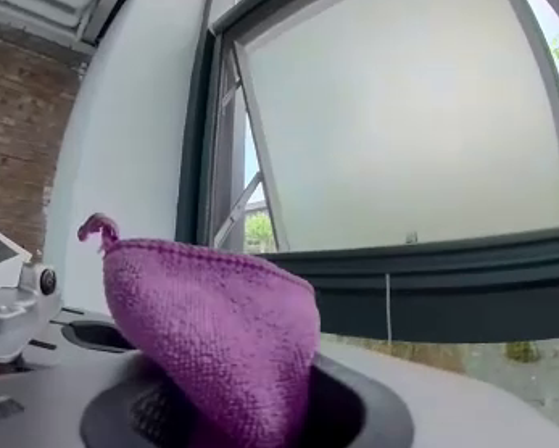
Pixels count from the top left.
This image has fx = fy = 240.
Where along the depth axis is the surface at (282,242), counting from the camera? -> 733 mm
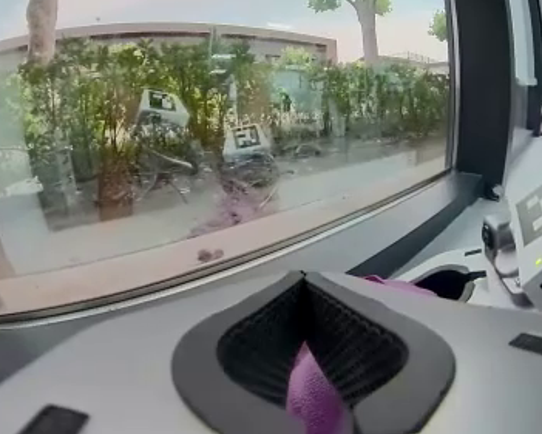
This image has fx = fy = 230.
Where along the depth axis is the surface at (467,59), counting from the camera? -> 327 mm
